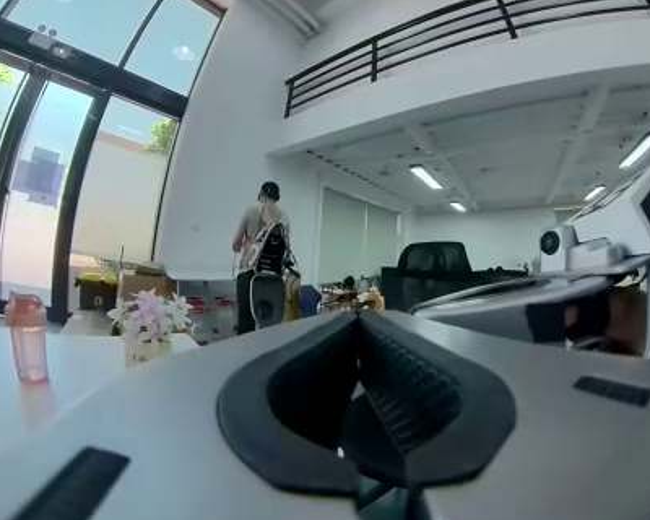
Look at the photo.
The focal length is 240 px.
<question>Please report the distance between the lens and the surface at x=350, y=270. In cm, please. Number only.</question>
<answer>479</answer>
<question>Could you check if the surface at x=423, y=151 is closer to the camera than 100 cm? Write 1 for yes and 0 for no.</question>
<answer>0</answer>
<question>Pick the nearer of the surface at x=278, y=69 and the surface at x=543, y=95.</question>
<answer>surface at x=543, y=95</answer>
